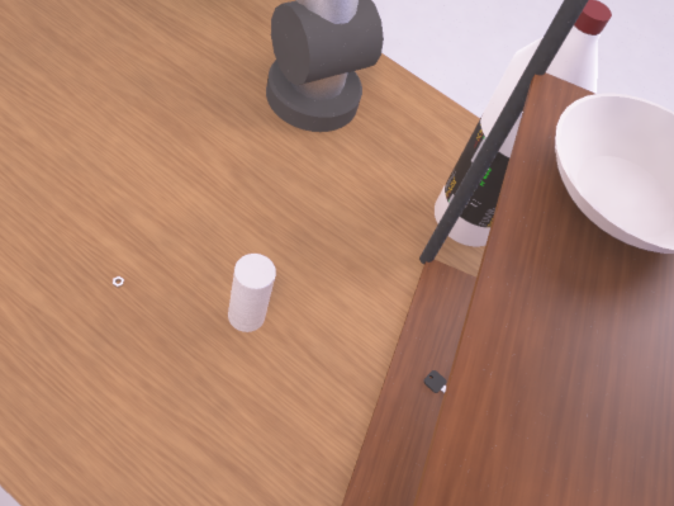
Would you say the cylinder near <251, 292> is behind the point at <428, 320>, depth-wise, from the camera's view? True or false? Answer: false
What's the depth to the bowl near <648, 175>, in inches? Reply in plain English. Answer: Its depth is about 19.1 in.
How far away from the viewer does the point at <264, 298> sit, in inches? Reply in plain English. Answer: About 24.9 in.
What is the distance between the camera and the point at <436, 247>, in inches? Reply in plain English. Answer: It's 29.2 in away.
